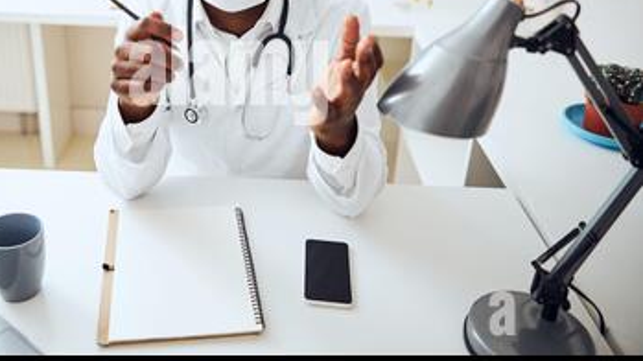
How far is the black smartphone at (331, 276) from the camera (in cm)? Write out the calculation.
Edge pixels: (328, 240), (328, 304)
True size across the view ≈ 9.4 cm
Apparent size = 304 - 240 = 64 px
Focal length ≈ 670 px
Distance = focal length * true size / apparent size = 670 * 9.4 / 64 = 98.4 cm
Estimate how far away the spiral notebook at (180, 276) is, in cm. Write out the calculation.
Edge pixels: (101, 276), (257, 276)
True size across the view ≈ 22.8 cm
Apparent size = 257 - 101 = 156 px
Distance = focal length * true size / apparent size = 670 * 22.8 / 156 = 97.9 cm
